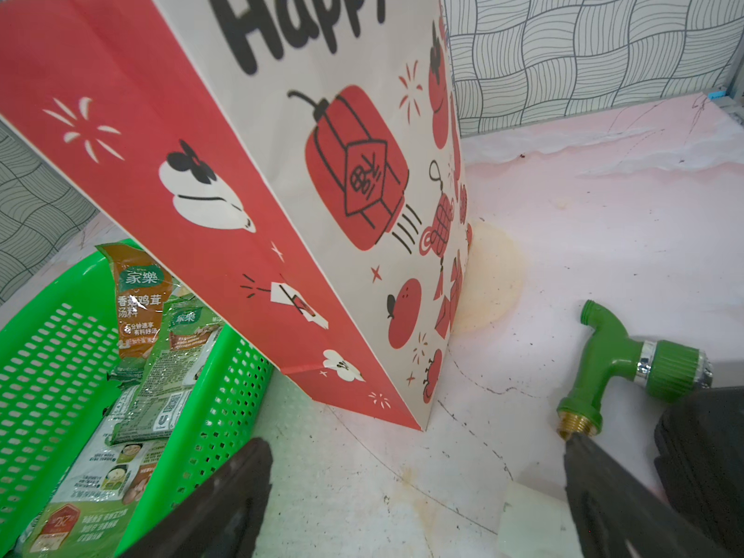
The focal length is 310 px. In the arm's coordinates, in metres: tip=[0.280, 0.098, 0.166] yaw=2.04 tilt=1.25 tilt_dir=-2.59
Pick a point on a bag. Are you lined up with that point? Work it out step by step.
Bag: pixel (254, 126)
Going straight down, the gripper lands at: (467, 530)
Error right in the picture ≈ -0.027 m
Error up in the picture ≈ 0.054 m
Picture right, in the arm's axes = (cos(yaw), sin(yaw)) = (cos(2.04), sin(2.04)) = (-0.452, 0.892)
Picture up, in the arm's axes = (-sin(yaw), cos(yaw)) = (-0.892, -0.452)
Move = error right · picture right + error up · picture up = -0.027 · (-0.452, 0.892) + 0.054 · (-0.892, -0.452) = (-0.036, -0.048) m
Goal = tip + move = (0.280, 0.098) + (-0.036, -0.048) = (0.244, 0.050) m
Distance to move = √((-0.036)² + (-0.048)²) = 0.060 m
Lined up (within 0.02 m)? 0.060 ≥ 0.02, so no
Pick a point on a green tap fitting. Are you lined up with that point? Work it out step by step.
Green tap fitting: pixel (669, 367)
Going straight down, the gripper lands at: (467, 530)
Error right in the picture ≈ 0.141 m
Error up in the picture ≈ 0.071 m
Picture right, in the arm's axes = (cos(yaw), sin(yaw)) = (cos(2.04), sin(2.04)) = (-0.452, 0.892)
Picture up, in the arm's axes = (-sin(yaw), cos(yaw)) = (-0.892, -0.452)
Move = error right · picture right + error up · picture up = 0.141 · (-0.452, 0.892) + 0.071 · (-0.892, -0.452) = (-0.127, 0.094) m
Goal = tip + move = (0.280, 0.098) + (-0.127, 0.094) = (0.153, 0.192) m
Distance to move = √((-0.127)² + 0.094²) = 0.158 m
Lined up (within 0.02 m)? 0.158 ≥ 0.02, so no
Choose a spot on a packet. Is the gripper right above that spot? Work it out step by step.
Packet: pixel (142, 280)
Going straight down, the gripper lands at: (467, 530)
Error right in the picture ≈ -0.331 m
Error up in the picture ≈ 0.204 m
Picture right, in the arm's axes = (cos(yaw), sin(yaw)) = (cos(2.04), sin(2.04)) = (-0.452, 0.892)
Picture up, in the arm's axes = (-sin(yaw), cos(yaw)) = (-0.892, -0.452)
Move = error right · picture right + error up · picture up = -0.331 · (-0.452, 0.892) + 0.204 · (-0.892, -0.452) = (-0.032, -0.387) m
Goal = tip + move = (0.280, 0.098) + (-0.032, -0.387) = (0.248, -0.289) m
Distance to move = √((-0.032)² + (-0.387)²) = 0.388 m
Lined up (within 0.02 m)? 0.388 ≥ 0.02, so no
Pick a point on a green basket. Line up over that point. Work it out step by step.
Green basket: pixel (43, 392)
Going straight down, the gripper lands at: (467, 530)
Error right in the picture ≈ -0.388 m
Error up in the picture ≈ 0.097 m
Picture right, in the arm's axes = (cos(yaw), sin(yaw)) = (cos(2.04), sin(2.04)) = (-0.452, 0.892)
Picture up, in the arm's axes = (-sin(yaw), cos(yaw)) = (-0.892, -0.452)
Move = error right · picture right + error up · picture up = -0.388 · (-0.452, 0.892) + 0.097 · (-0.892, -0.452) = (0.089, -0.390) m
Goal = tip + move = (0.280, 0.098) + (0.089, -0.390) = (0.369, -0.292) m
Distance to move = √(0.089² + (-0.390)²) = 0.400 m
Lined up already (within 0.02 m)? 0.400 ≥ 0.02, so no
